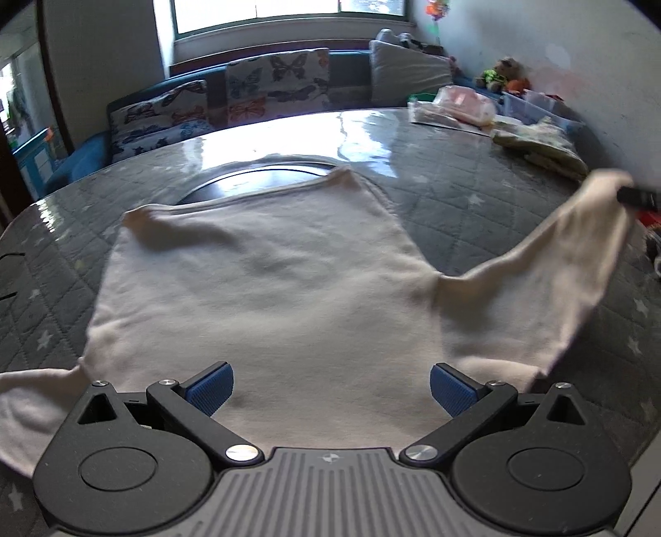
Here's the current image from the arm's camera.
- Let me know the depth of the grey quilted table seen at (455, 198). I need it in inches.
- 12 in
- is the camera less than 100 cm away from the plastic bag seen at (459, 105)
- yes
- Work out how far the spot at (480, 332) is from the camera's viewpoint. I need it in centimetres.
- 19 cm
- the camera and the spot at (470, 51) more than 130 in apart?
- no
